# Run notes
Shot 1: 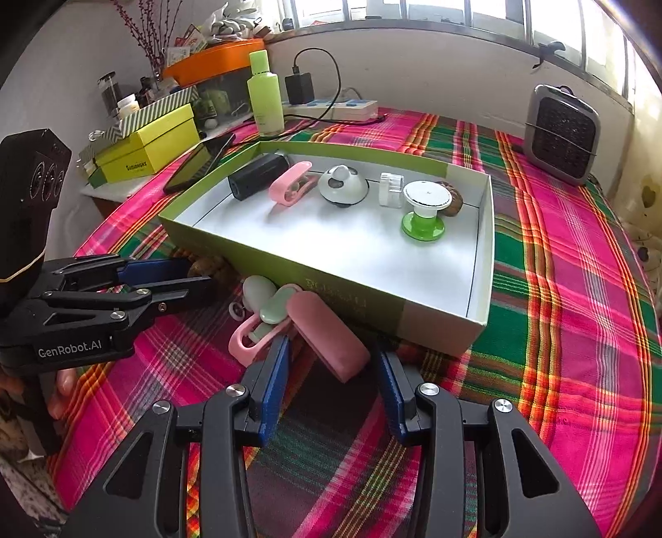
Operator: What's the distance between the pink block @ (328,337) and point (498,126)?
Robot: Approx. 59.1 cm
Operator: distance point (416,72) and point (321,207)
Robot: Approx. 48.0 cm
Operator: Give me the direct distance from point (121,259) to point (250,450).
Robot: Approx. 15.2 cm
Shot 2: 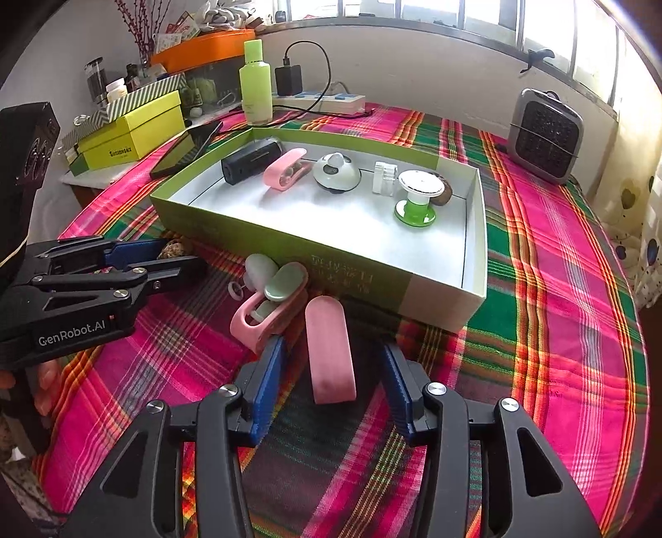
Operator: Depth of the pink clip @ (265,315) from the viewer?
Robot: Approx. 12.1 cm
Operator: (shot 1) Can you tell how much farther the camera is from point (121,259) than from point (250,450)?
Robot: Approx. 3.9 cm
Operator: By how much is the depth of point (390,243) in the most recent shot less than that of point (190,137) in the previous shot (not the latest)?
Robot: 25.1 cm
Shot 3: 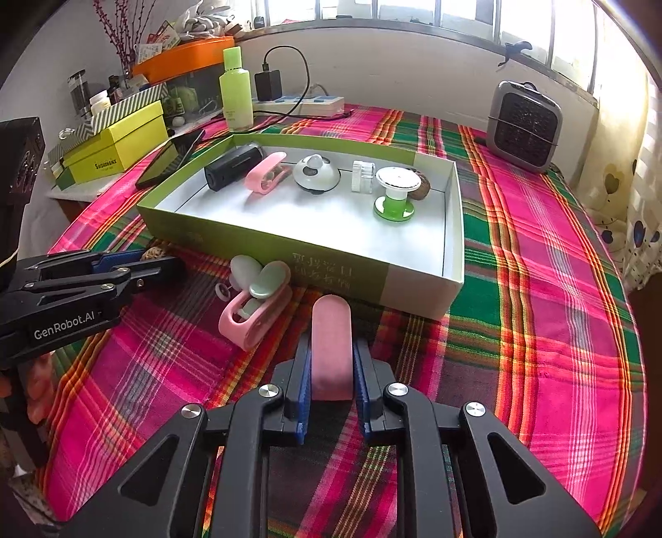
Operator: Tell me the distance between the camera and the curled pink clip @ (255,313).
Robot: Approx. 11.9 cm
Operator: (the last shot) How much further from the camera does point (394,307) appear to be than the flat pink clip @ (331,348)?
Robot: Approx. 3.4 cm
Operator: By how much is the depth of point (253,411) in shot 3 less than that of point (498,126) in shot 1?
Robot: 32.6 cm
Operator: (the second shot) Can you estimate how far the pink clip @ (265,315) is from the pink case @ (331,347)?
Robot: Approx. 3.8 cm
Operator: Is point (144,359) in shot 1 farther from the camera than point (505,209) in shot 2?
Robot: No
